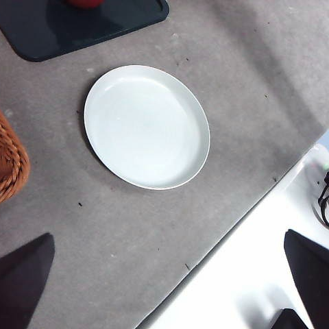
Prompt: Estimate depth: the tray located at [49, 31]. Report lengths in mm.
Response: 428 millimetres

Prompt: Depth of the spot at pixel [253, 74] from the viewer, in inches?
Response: 23.0 inches

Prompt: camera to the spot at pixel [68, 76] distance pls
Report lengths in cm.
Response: 42.4 centimetres

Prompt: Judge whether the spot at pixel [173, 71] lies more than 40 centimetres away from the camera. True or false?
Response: true

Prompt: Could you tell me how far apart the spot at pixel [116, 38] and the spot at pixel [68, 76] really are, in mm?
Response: 109 millimetres

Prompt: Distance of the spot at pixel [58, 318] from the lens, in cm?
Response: 33.2 centimetres

